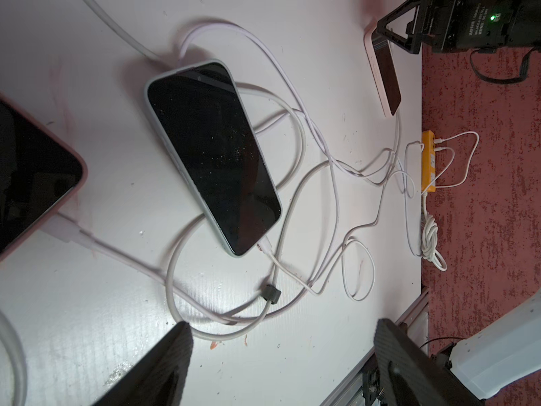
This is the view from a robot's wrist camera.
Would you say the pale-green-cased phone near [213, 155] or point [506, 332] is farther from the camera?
point [506, 332]
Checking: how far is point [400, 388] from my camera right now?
7.8 cm
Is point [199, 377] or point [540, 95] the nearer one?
point [199, 377]
